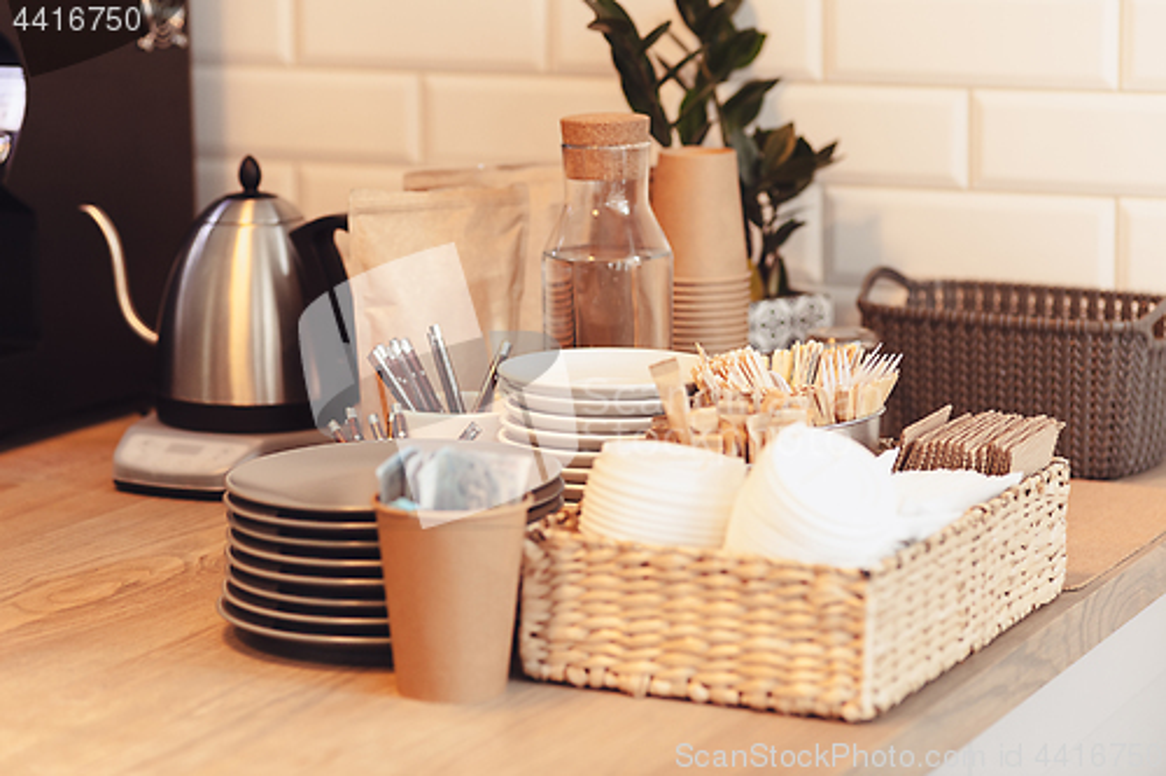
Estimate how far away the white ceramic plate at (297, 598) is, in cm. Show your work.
Edges: (228, 582), (385, 603)
True span ≈ 12.9 cm
Span in pixels = √((385 − 228)² + (603 − 582)²) = 158 px
Focal length ≈ 3220 px
Distance = focal length × true span / span in pixels = 3220 × 12.9 / 158 = 262.9 cm
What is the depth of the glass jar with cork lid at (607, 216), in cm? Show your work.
Edges: (607, 112), (607, 346)
True span ≈ 21.1 cm
Span in pixels = 346 − 112 = 234 px
Distance = focal length × true span / span in pixels = 3220 × 21.1 / 234 = 290.4 cm
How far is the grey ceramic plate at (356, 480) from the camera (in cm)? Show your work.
Edges: (227, 476), (559, 476)
True span ≈ 27.5 cm
Span in pixels = 559 − 227 = 332 px
Distance = focal length × true span / span in pixels = 3220 × 27.5 / 332 = 266.7 cm
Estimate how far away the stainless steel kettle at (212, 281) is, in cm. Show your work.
Edges: (248, 155), (246, 433)
True span ≈ 26.0 cm
Span in pixels = √((248 − 246)² + (433 − 155)²) = 278 px
Distance = focal length × true span / span in pixels = 3220 × 26.0 / 278 = 301.2 cm
